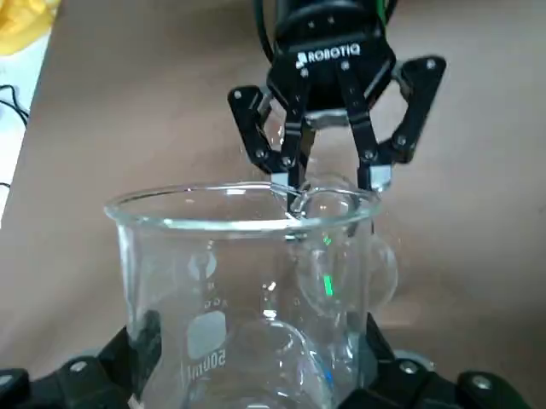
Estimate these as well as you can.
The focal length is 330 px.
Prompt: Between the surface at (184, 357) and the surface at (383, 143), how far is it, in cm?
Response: The direct distance between the surface at (383, 143) and the surface at (184, 357) works out to 16 centimetres.

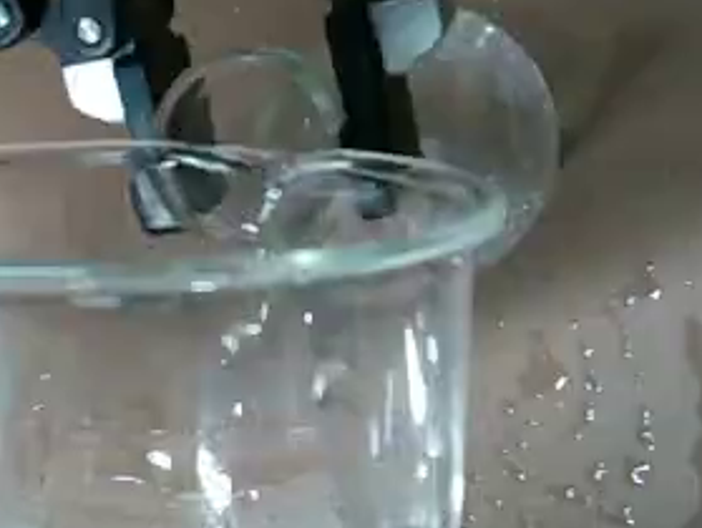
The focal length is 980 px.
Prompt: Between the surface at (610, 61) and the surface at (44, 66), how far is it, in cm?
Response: The direct distance between the surface at (44, 66) and the surface at (610, 61) works out to 20 centimetres.

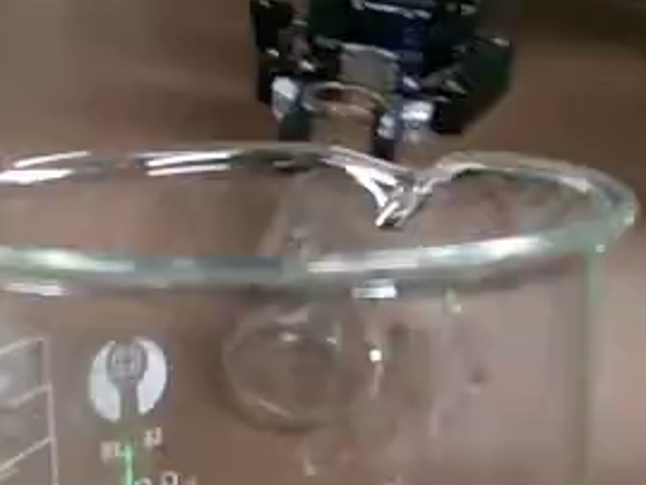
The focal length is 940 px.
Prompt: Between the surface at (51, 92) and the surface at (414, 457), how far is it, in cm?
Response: The direct distance between the surface at (414, 457) and the surface at (51, 92) works out to 66 centimetres.

